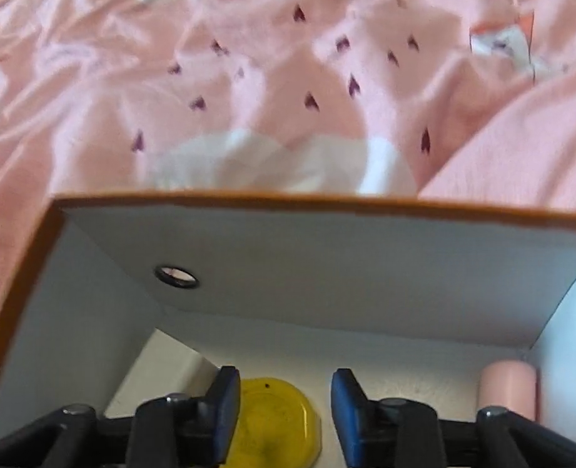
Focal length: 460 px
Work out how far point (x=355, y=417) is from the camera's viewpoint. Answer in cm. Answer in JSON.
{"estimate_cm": 9.7}
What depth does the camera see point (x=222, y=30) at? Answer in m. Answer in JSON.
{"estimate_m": 0.377}
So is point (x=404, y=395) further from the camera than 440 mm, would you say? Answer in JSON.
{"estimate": false}
